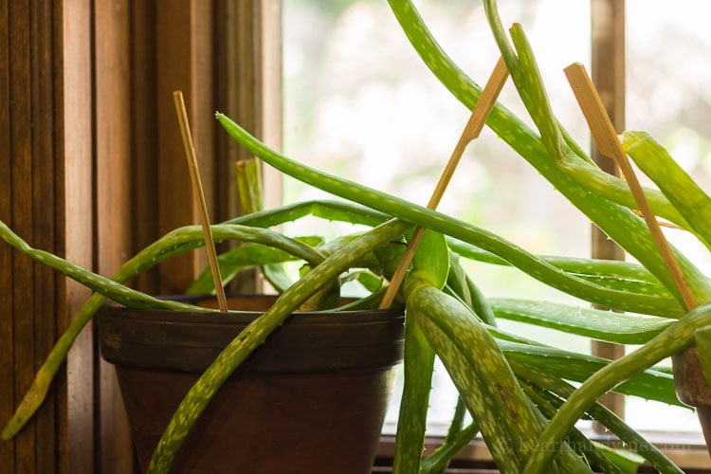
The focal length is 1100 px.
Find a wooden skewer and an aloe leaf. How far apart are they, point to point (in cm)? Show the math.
Wooden skewer: pixel (449, 170), depth ≈ 55.5 cm
Aloe leaf: pixel (452, 230), depth ≈ 54.8 cm
Gap across the image ≈ 3.1 cm
Depth gap = 55.5 − 54.8 = 0.7 cm
Straight-line distance = √(gap across the image² + depth gap²) = √(3.1² + 0.7²) = 3.2 cm
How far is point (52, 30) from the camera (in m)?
0.634
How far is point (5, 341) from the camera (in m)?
0.638
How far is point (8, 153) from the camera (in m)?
0.642
